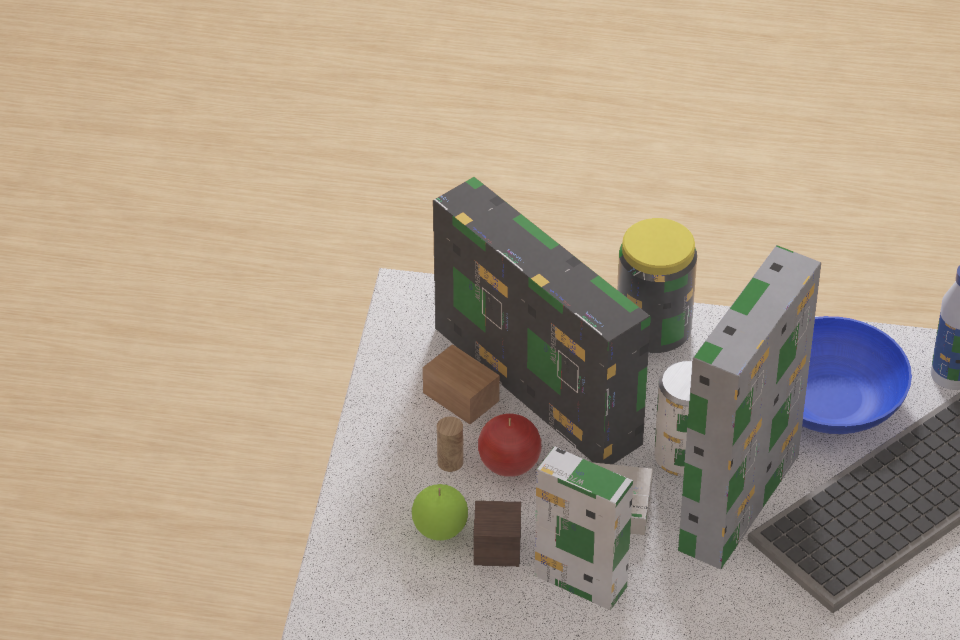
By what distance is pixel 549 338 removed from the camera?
117.27 inches

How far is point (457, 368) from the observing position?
10.104 ft

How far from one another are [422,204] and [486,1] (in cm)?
51.9

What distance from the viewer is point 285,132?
449.2 cm

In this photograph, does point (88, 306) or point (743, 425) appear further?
point (88, 306)

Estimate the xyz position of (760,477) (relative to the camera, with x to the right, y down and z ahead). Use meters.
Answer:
(0.298, 0.167, 2.932)

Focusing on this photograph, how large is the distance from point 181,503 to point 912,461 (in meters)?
1.290

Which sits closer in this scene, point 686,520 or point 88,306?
point 686,520

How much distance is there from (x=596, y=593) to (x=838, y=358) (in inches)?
17.70

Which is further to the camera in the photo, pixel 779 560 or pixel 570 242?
pixel 570 242

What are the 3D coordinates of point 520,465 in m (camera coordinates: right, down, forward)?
(0.044, 0.157, 2.986)

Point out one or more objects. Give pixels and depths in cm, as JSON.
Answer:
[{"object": "box", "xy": [582, 527], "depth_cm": 282.3}, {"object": "bowl", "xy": [853, 377], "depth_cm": 312.0}]

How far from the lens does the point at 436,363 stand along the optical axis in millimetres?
3085

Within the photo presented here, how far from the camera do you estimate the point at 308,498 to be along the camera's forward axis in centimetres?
394.0

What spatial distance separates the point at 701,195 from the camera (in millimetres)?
4384

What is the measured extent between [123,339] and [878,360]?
143.9 centimetres

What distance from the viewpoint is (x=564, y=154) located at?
14.610 feet

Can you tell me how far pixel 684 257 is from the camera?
3063 millimetres
